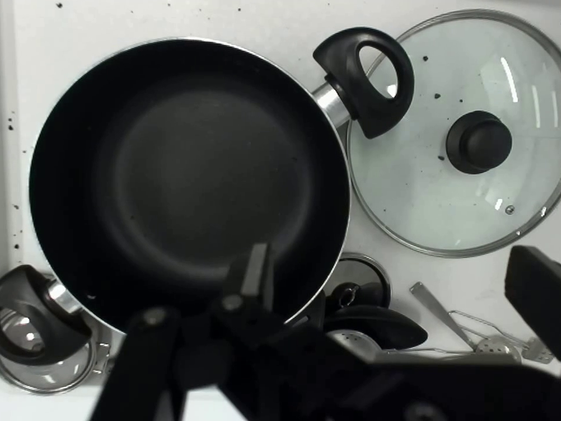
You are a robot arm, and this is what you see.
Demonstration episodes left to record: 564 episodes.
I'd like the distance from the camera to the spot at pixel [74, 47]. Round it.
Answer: Relative to the camera, the spot at pixel [74, 47] sits at a depth of 0.42 meters.
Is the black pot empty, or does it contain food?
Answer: It is empty.
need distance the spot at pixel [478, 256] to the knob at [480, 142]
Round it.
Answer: The straight-line distance between the spot at pixel [478, 256] and the knob at [480, 142] is 0.14 meters.
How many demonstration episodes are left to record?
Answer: 564 episodes
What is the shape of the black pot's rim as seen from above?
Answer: The rim of the black pot is round.
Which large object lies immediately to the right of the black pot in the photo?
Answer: A large transparent lid lies to the right of the black pot.
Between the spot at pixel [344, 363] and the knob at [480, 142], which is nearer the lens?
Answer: Depth-wise, of the knob at [480, 142] and the spot at pixel [344, 363], the nearer is the spot at pixel [344, 363].
